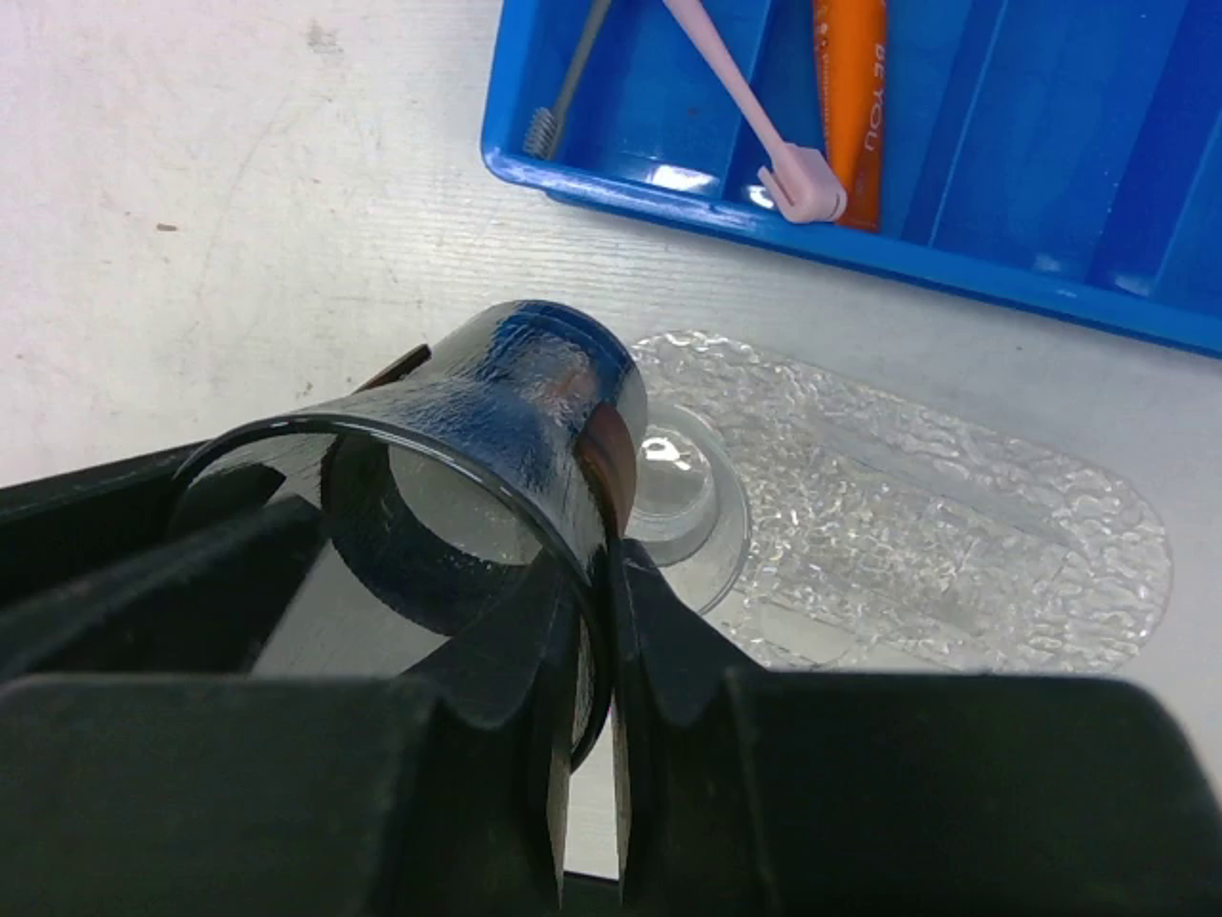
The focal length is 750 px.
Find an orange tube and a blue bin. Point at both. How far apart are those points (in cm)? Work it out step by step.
Orange tube: pixel (850, 27), depth ≈ 29.6 cm
Blue bin: pixel (1054, 148), depth ≈ 32.0 cm
Difference across the image ≈ 10.3 cm
Depth difference = 32.0 - 29.6 = 2.4 cm
Straight-line distance = √(difference across the image² + depth difference²) = √(10.3² + 2.4²) = 10.6 cm
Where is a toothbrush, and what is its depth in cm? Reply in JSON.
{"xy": [804, 186], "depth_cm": 25.3}
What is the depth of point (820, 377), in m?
0.358
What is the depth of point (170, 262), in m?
0.401
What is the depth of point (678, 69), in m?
0.337
